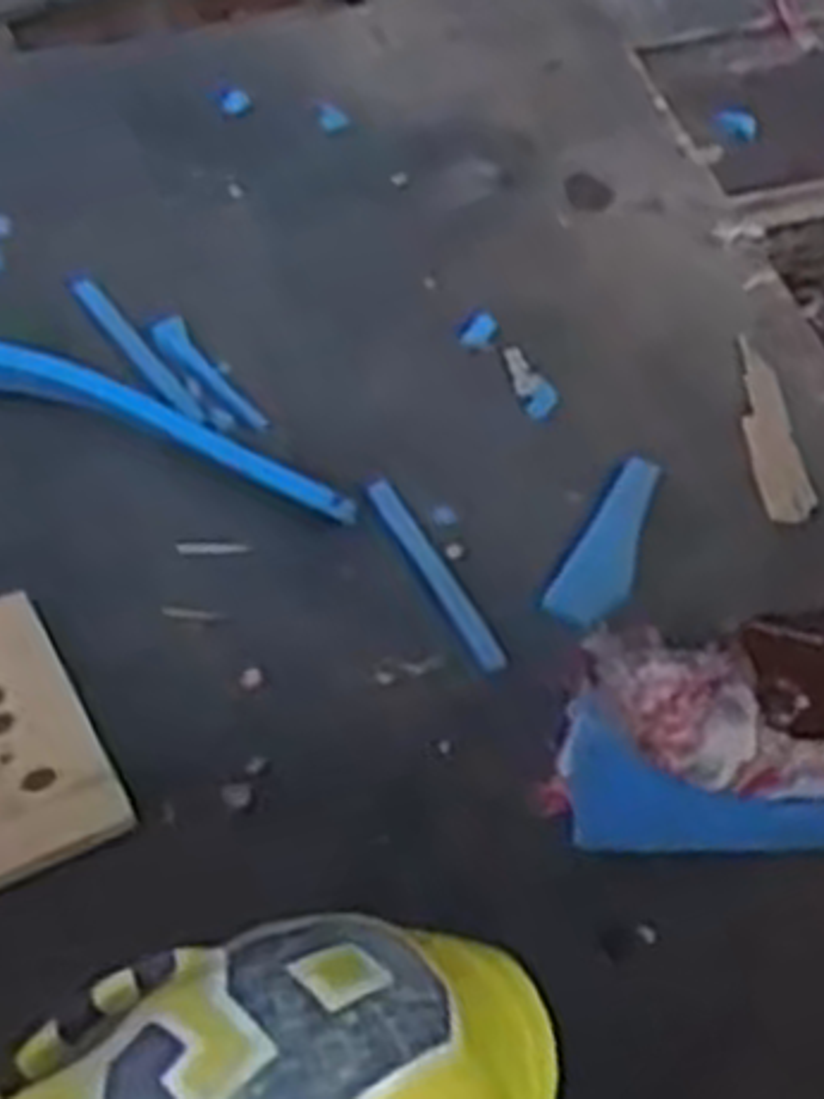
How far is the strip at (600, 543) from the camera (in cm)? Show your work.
Edge pixels: (659, 467), (565, 622)
Actual span ≈ 11.5 cm
Apparent span = √((659 - 565)² + (622 - 467)²) = 181 px
Focal length ≈ 1800 px
Depth = focal length × actual span / apparent span = 1800 × 11.5 / 181 = 114.4 cm
